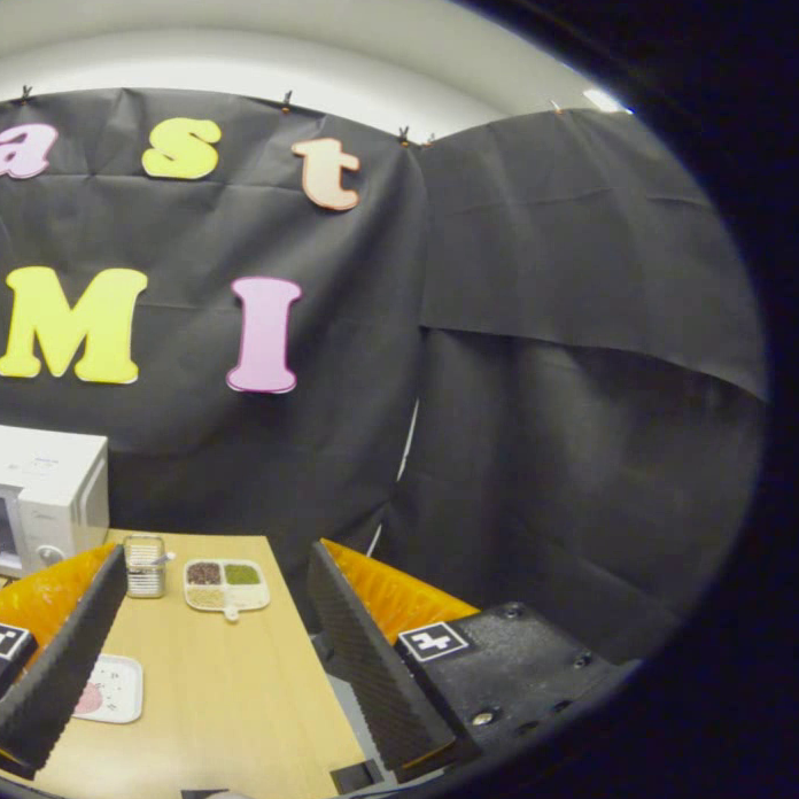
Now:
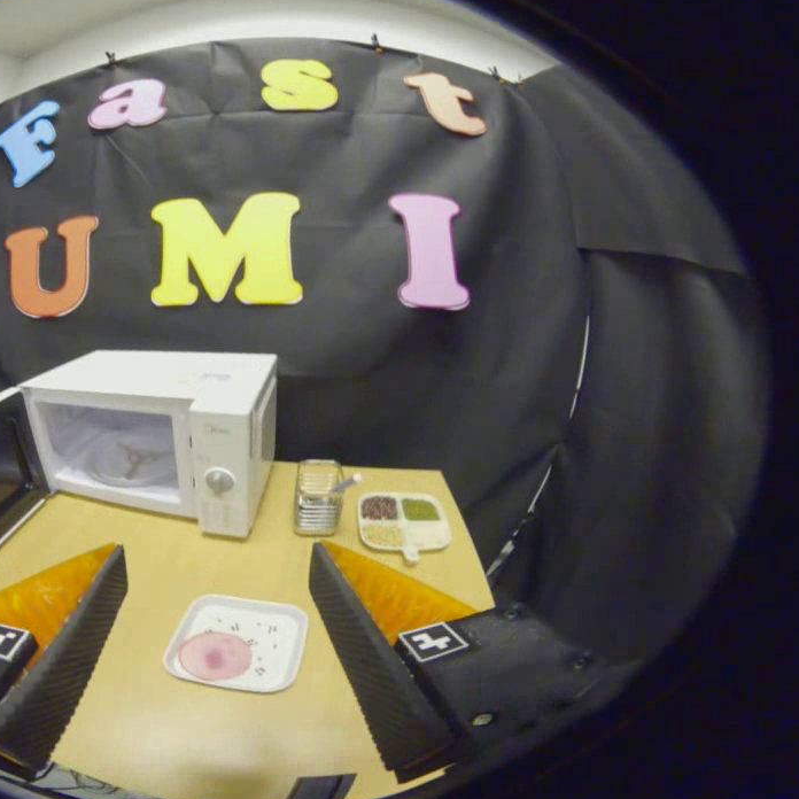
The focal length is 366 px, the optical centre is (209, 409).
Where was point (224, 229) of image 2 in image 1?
[71, 303]
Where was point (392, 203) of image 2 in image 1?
[235, 287]
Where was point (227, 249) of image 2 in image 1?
[72, 325]
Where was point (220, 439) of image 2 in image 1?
[47, 523]
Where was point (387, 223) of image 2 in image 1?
[227, 306]
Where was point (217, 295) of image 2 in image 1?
[58, 370]
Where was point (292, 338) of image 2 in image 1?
[124, 416]
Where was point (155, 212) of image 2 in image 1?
[10, 278]
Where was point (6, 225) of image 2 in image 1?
out of view
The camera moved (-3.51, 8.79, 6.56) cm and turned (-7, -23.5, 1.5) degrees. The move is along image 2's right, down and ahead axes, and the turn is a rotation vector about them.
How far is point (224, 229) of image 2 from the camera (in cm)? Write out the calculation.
In image 1: (71, 303)
Lens distortion: too large to triangulate
Depth ~ 75.4 cm
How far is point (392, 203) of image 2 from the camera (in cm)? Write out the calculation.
In image 1: (235, 287)
Lens distortion: too large to triangulate
Depth ~ 61.0 cm
